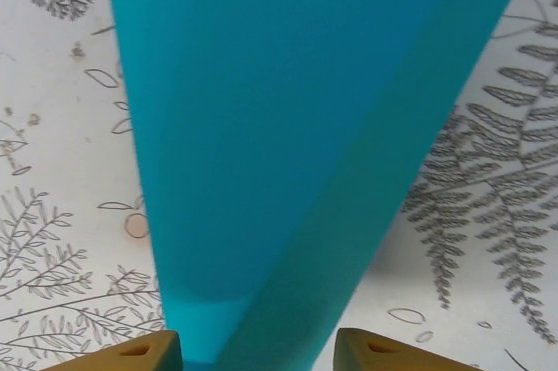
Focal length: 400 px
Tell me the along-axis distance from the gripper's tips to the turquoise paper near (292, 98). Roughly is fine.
approximately 1 inch
